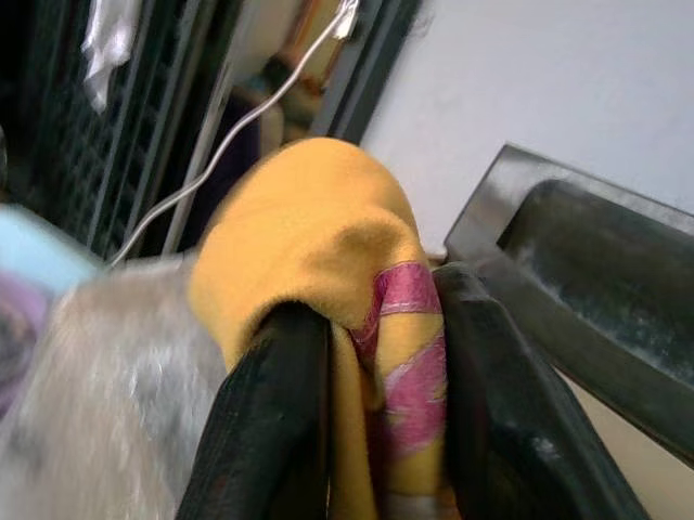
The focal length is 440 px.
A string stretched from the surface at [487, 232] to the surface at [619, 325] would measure 0.148 metres.
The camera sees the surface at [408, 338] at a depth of 0.067 metres.
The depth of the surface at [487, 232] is 0.460 metres.
